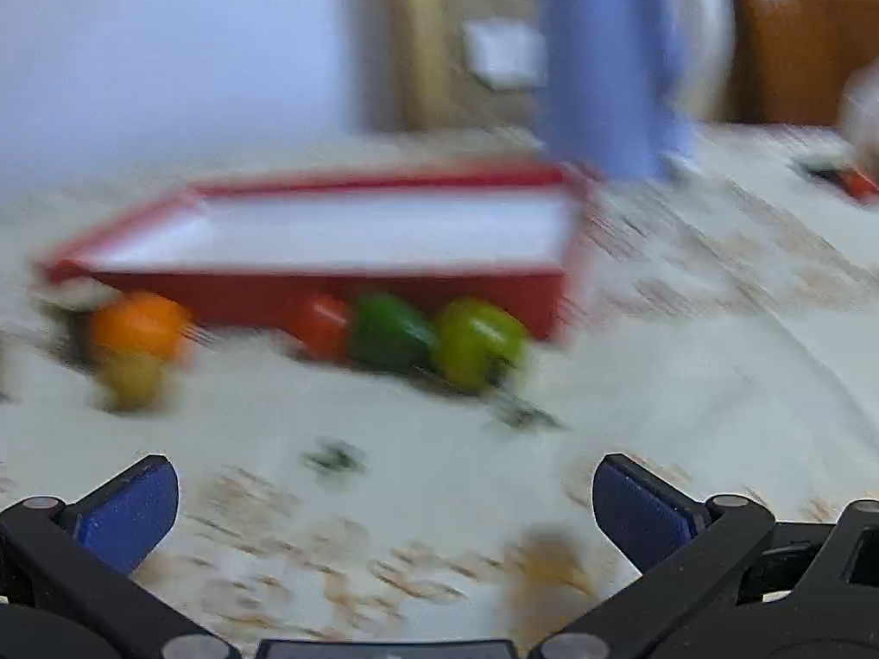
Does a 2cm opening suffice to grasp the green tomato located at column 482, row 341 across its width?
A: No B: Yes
A
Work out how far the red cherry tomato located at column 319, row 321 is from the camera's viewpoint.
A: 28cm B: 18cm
A
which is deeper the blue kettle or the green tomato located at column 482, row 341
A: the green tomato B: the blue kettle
B
